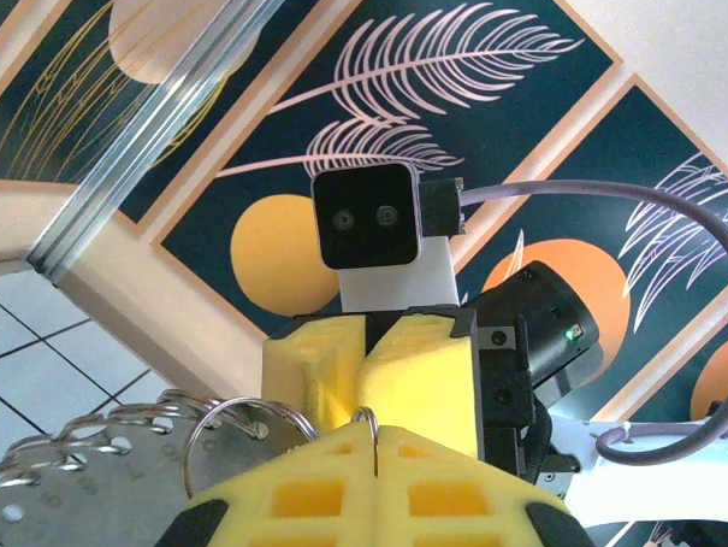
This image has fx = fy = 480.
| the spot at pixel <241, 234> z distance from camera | 69 cm |
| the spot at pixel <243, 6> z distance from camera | 61 cm |
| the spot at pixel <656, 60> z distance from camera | 64 cm |
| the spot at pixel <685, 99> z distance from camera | 65 cm |
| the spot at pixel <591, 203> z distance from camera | 67 cm |
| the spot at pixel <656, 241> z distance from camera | 68 cm |
